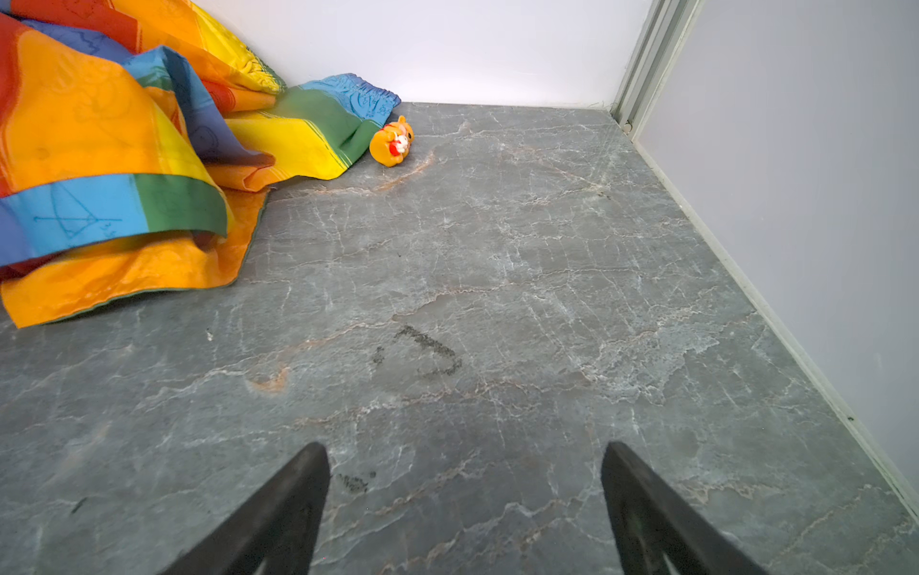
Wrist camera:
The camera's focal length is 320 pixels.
From the hand's current position, the small yellow toy is to the left.
Aligning the fingers with the small yellow toy, as seen in the wrist camera, takes a vertical move of 6.0 centimetres up.
The distance from the camera to the small yellow toy is 27.2 centimetres.
